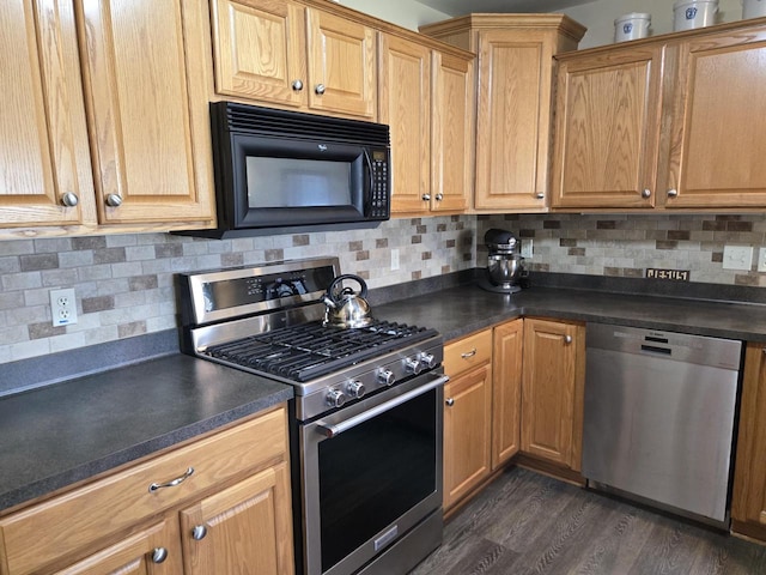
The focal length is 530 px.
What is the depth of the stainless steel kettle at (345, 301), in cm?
204.3
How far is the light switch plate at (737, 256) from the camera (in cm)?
244.1
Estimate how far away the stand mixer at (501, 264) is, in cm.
281.6
